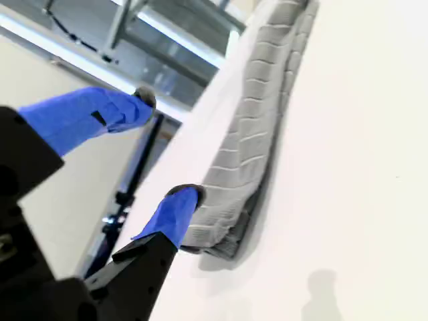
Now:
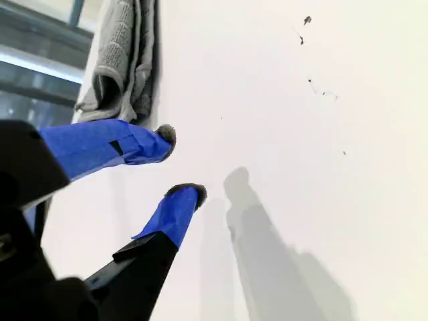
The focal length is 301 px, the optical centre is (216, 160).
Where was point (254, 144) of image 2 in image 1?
out of view
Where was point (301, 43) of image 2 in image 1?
out of view
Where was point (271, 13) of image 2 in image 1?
out of view
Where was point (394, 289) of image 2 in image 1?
out of view
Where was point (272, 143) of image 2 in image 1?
out of view
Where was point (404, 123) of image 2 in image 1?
out of view
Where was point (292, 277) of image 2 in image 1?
out of view
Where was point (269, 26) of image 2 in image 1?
out of view
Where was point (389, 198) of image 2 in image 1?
out of view
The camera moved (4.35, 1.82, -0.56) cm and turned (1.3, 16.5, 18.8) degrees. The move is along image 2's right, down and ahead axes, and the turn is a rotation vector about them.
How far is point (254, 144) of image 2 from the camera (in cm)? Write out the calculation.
In image 1: out of view, so can't triangulate
Depth ≈ 15.3 cm
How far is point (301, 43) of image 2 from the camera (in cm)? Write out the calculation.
In image 1: out of view, so can't triangulate
Depth ≈ 13.9 cm
